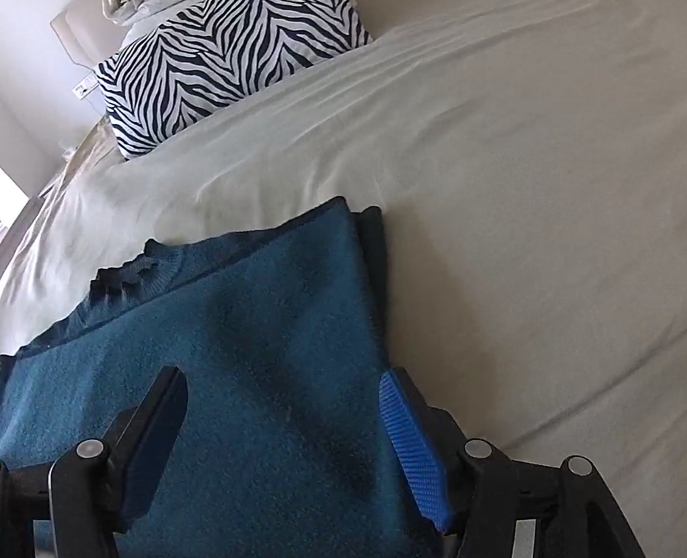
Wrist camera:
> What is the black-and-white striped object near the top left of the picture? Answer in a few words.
A zebra-print pillow
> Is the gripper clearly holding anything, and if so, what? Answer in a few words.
Nothing clearly held; jaws are open
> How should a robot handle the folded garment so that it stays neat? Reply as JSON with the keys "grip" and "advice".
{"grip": "gentle", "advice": "Hold all the folded layers together and lift slowly so the garment does not unfold."}
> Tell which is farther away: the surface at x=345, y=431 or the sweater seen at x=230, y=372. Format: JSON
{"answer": "sweater seen at x=230, y=372"}
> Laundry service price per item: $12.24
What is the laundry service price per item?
The laundry service price is $12.24 per item.
